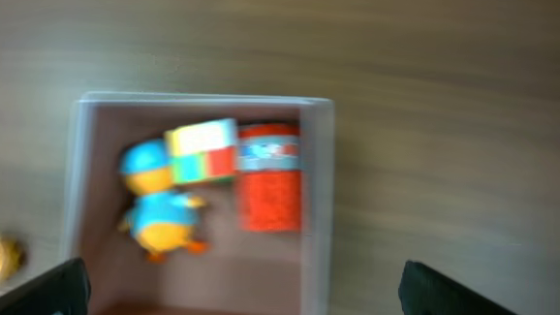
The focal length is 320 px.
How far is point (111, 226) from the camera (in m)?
0.299
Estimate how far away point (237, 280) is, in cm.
31.2
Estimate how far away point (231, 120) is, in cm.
28.2
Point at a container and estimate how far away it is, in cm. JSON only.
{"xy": [244, 289], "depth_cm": 31.1}
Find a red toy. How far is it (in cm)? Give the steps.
Location: (270, 175)
Edge pixels: (269, 124), (269, 231)
Span in pixels = 231 - 124 = 107 px
True span ≈ 8.9 cm
Distance = focal length · true span / span in pixels = 320 · 8.9 / 107 = 26.6 cm
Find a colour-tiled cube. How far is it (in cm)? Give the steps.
Location: (202, 141)
Edge pixels: (171, 157), (236, 147)
Span in pixels = √((236 - 171)² + (157 - 147)²) = 66 px
True span ≈ 6.0 cm
Distance = focal length · true span / span in pixels = 320 · 6.0 / 66 = 29.1 cm
